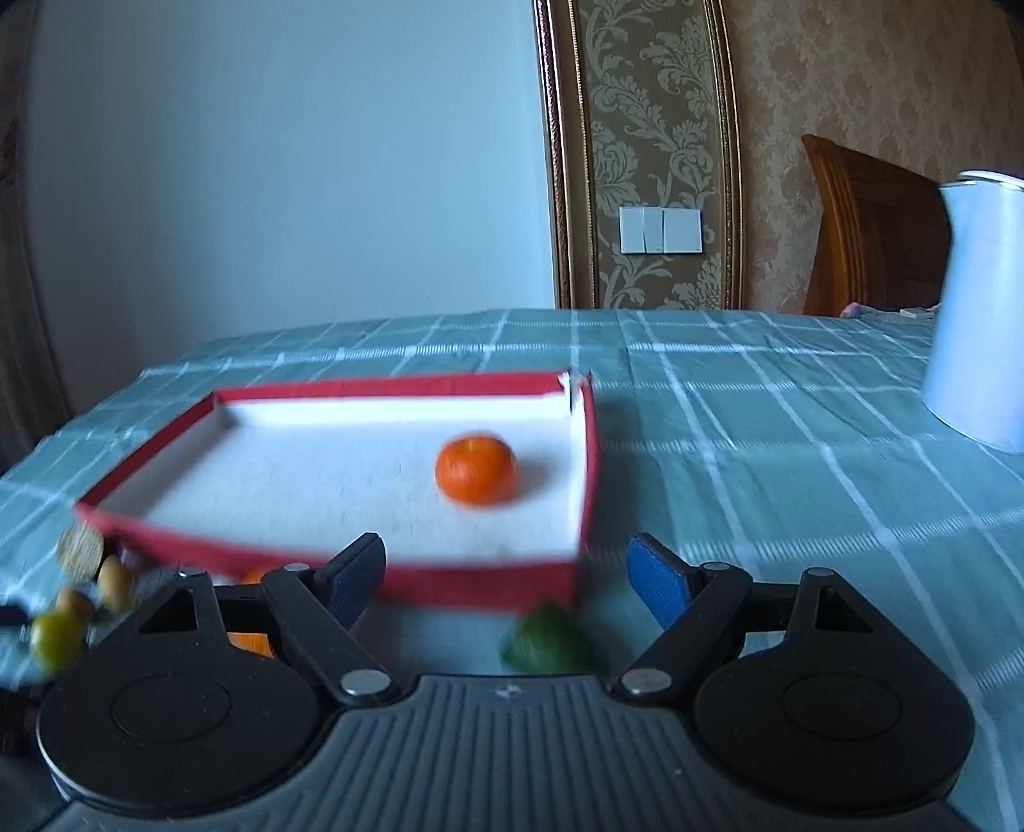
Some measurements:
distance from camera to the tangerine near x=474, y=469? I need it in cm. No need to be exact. The depth is 24 cm.
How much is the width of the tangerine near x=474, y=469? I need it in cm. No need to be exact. Just about 4 cm.
